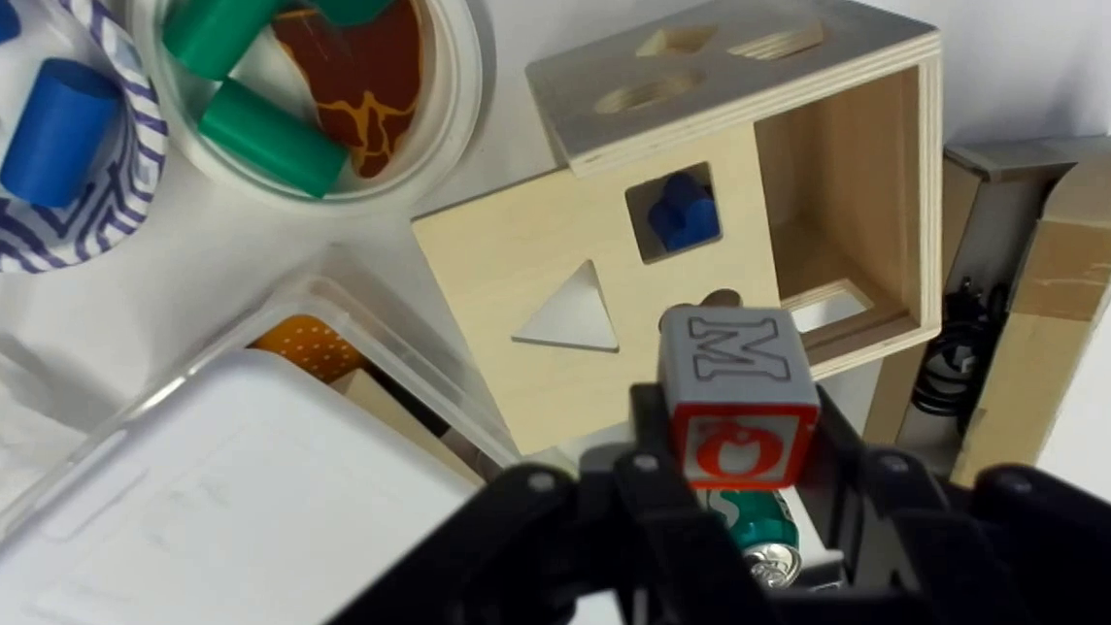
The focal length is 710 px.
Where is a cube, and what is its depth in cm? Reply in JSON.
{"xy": [741, 353], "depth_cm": 16.0}
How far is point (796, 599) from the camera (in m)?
0.095
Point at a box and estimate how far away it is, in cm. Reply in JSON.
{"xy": [484, 262], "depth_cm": 27.2}
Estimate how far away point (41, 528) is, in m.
0.308
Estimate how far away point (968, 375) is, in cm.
46.5
